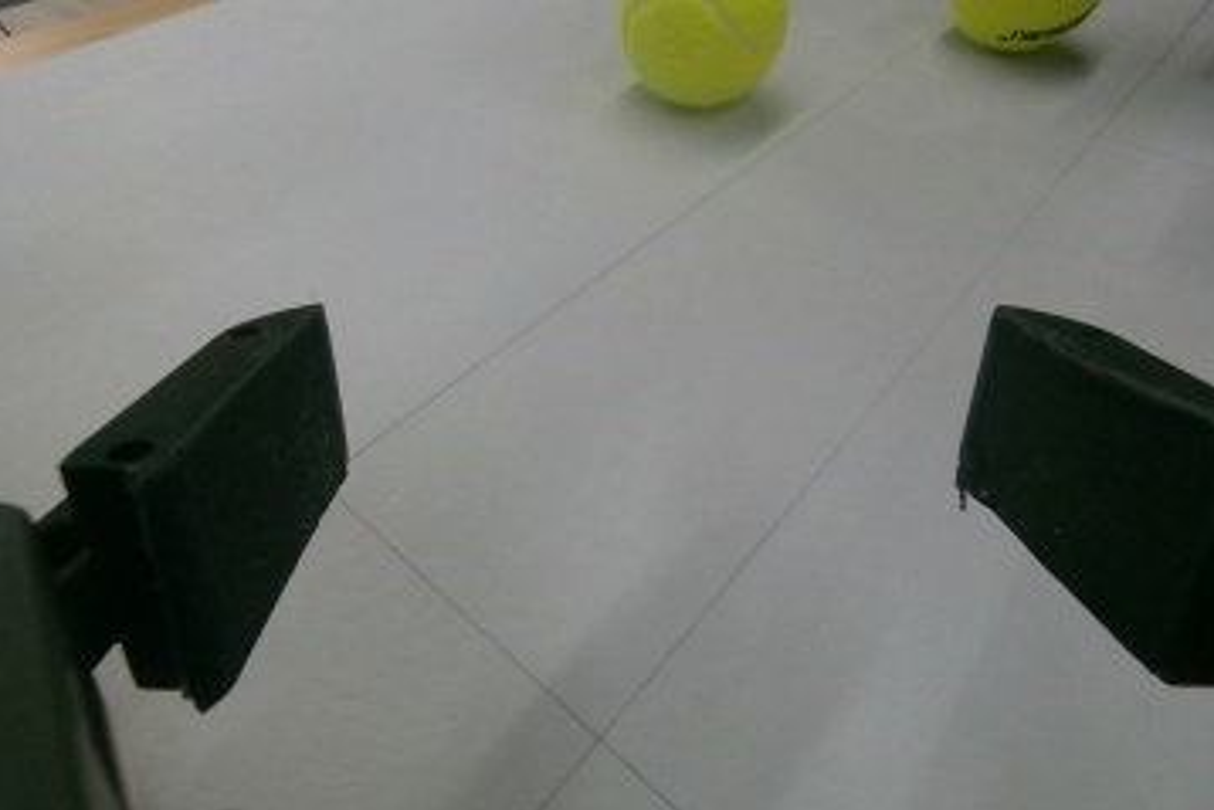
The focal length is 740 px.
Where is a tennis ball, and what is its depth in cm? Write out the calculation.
Position in the image: (700, 42)
Edge pixels: (629, 54), (774, 54)
Size in the image = 774 - 629 = 145 px
True size: about 5.5 cm
Depth = focal length * true size / size in the image = 740 * 5.5 / 145 = 28.1 cm
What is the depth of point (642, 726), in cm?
14.3
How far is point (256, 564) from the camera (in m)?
0.08
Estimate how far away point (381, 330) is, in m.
0.22
